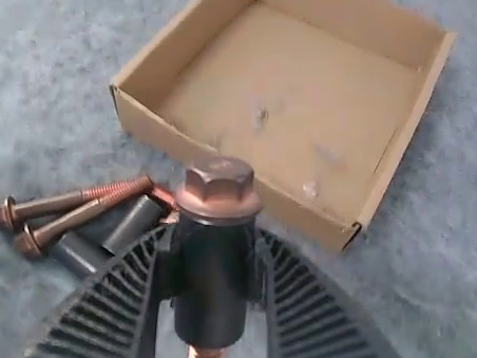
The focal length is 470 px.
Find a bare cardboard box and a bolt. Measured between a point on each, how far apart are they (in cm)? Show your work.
Bare cardboard box: at (292, 72), depth ≈ 33.6 cm
Bolt: at (32, 243), depth ≈ 23.8 cm
Difference across the image ≈ 17.1 cm
Depth difference = 33.6 - 23.8 = 9.8 cm
Distance = √(difference across the image² + depth difference²) = √(17.1² + 9.8²) = 19.7 cm
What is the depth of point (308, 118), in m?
0.314
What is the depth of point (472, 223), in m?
0.272
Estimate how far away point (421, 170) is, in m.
0.291
